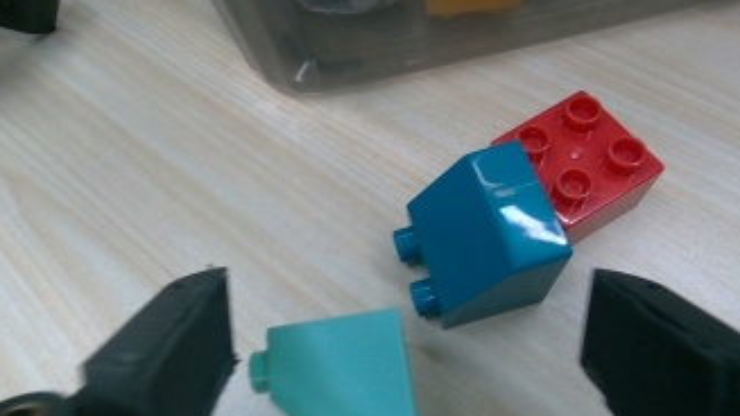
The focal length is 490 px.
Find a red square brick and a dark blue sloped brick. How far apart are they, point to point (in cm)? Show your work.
Red square brick: pixel (582, 163), depth ≈ 12.6 cm
Dark blue sloped brick: pixel (480, 231), depth ≈ 11.2 cm
Gap in the image plane ≈ 3.5 cm
Depth gap = 12.6 − 11.2 = 1.4 cm
Total distance = √(gap in the image plane² + depth gap²) = √(3.5² + 1.4²) = 3.8 cm
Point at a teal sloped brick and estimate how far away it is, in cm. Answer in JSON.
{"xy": [351, 385], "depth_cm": 9.9}
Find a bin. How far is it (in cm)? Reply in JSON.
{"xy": [431, 37], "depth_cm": 16.1}
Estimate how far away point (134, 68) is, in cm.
18.6
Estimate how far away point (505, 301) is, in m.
0.12
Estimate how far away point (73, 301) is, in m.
0.15
